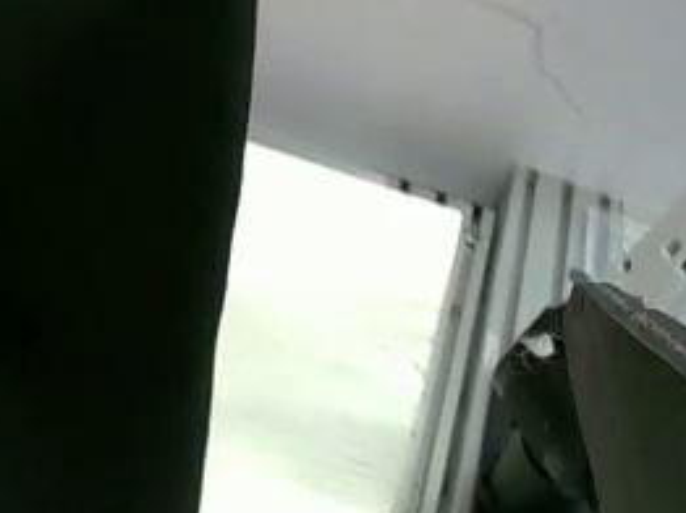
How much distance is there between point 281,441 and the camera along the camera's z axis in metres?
0.593

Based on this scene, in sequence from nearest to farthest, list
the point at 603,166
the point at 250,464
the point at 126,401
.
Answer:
the point at 126,401, the point at 250,464, the point at 603,166

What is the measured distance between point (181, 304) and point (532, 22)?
636 mm

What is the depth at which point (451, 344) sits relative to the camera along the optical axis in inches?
26.68

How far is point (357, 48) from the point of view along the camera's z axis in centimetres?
78.0

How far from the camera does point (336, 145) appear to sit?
840 mm

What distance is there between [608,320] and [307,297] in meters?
0.545

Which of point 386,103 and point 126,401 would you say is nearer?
point 126,401

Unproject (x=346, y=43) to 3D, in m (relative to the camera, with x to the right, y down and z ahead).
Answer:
(0.002, -0.166, 0.779)

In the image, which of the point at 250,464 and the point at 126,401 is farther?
the point at 250,464

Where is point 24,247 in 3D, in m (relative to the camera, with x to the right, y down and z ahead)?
(-0.046, -0.002, 0.144)

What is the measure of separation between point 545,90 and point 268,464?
1.186 feet

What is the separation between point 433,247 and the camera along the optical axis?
73.8cm

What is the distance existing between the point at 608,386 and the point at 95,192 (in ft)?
0.240

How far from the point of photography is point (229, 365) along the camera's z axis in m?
0.622

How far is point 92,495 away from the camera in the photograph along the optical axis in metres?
0.155

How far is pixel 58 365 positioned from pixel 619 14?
25.23 inches

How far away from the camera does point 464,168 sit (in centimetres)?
82.8

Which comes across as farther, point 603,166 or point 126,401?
point 603,166

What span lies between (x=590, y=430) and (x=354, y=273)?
556mm

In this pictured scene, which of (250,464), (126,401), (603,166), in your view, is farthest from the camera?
(603,166)

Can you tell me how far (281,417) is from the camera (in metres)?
0.605

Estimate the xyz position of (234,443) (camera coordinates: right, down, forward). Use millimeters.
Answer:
(-63, 105, 585)
